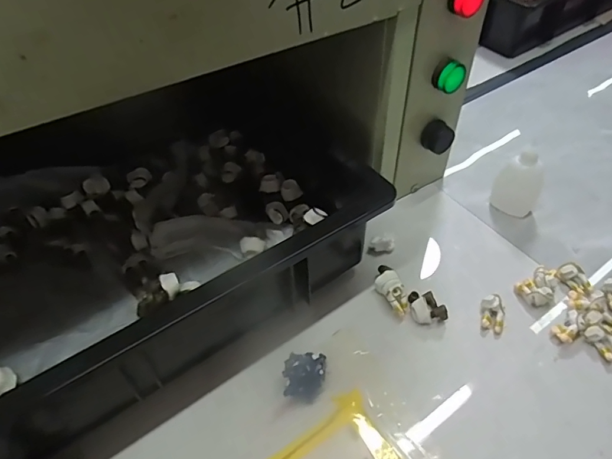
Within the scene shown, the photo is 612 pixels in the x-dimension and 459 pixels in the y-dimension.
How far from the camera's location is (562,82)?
2.005ft

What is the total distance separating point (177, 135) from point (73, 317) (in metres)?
0.22

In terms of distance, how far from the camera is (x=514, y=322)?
384 millimetres

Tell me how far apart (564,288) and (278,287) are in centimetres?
27.1

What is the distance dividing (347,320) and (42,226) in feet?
1.00

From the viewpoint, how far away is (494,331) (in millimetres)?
378

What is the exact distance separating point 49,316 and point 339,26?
0.33 meters

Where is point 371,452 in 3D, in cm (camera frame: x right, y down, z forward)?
(4.7, 16.0, 31.7)

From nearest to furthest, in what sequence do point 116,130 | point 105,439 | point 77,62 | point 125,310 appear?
point 77,62, point 105,439, point 125,310, point 116,130

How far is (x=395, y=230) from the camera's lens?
450 millimetres

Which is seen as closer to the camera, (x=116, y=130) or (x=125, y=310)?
(x=125, y=310)

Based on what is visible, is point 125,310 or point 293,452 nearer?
point 293,452

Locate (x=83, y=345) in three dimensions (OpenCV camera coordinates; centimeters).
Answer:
(-17.8, 9.4, 37.4)

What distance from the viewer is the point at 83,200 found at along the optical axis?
1.495 ft

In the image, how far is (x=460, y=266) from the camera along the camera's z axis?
1.404ft

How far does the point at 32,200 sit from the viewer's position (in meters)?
0.46

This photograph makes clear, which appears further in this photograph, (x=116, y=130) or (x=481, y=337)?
(x=116, y=130)

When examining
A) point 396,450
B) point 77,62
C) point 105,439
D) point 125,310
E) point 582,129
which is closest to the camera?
point 77,62

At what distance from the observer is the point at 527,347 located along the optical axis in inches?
14.50

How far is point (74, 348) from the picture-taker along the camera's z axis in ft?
1.22

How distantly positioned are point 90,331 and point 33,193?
171 mm

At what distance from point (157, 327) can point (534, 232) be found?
0.38 meters

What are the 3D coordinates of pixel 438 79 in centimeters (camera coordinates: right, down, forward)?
(11.8, -13.3, 39.1)
